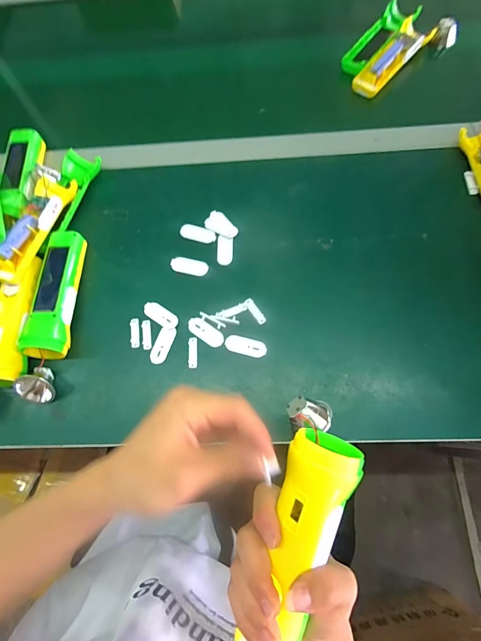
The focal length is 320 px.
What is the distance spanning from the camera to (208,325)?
0.405 metres

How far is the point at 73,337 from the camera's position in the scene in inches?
16.07

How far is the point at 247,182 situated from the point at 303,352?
0.880 ft

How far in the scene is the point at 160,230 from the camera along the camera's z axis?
17.94 inches

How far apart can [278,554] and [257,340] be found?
0.219 metres

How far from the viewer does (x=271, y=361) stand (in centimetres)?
38.8

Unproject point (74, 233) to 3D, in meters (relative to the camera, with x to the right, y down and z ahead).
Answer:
(-0.221, -0.116, 0.432)

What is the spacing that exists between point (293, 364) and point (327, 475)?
0.174 m

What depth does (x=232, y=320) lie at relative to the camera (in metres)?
0.405

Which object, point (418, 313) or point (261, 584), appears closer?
point (261, 584)

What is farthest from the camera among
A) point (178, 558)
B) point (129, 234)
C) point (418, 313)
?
point (129, 234)

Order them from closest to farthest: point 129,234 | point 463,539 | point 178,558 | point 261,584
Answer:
point 261,584 < point 178,558 < point 129,234 < point 463,539

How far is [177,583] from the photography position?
0.321 meters

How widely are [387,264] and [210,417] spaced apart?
32.4 centimetres

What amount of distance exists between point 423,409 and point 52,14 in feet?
3.662

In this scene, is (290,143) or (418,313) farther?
(290,143)

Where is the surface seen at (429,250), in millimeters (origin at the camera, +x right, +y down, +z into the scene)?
(246, -92, 424)

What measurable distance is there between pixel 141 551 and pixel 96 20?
3.532ft

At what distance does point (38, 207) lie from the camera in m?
0.425

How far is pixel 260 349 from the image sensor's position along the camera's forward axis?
15.43 inches

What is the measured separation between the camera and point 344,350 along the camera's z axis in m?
0.389

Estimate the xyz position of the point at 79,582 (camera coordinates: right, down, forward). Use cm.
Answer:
(-17.9, 29.2, 36.2)

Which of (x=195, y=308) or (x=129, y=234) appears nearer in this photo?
(x=195, y=308)
